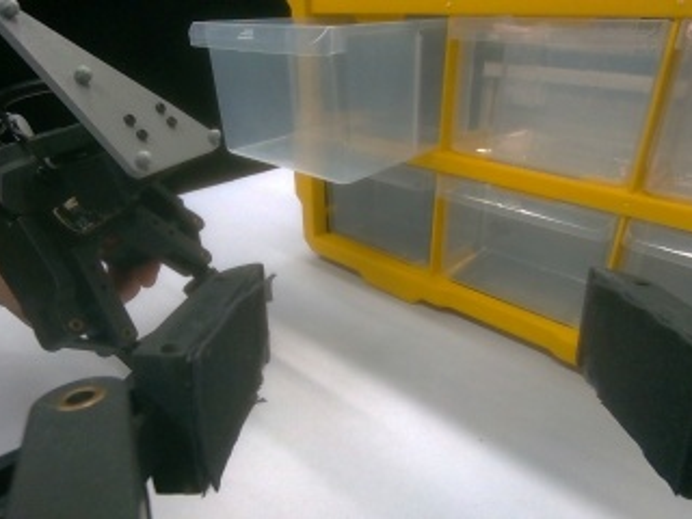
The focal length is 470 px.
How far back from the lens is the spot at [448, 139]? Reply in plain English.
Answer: The picture puts the spot at [448, 139] at a depth of 307 mm.
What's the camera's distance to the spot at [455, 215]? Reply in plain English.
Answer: The distance from the camera to the spot at [455, 215] is 328 mm.
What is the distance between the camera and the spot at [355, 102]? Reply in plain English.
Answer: The camera sees the spot at [355, 102] at a depth of 248 mm.
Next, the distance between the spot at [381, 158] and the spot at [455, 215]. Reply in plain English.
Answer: The distance of the spot at [381, 158] from the spot at [455, 215] is about 82 mm.
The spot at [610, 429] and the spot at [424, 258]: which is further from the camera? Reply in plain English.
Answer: Comparing the spot at [424, 258] and the spot at [610, 429], the more distant object is the spot at [424, 258].
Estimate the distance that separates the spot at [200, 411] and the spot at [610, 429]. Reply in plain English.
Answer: Between the spot at [200, 411] and the spot at [610, 429], the distance is 258 mm.
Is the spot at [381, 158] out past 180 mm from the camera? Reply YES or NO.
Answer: YES
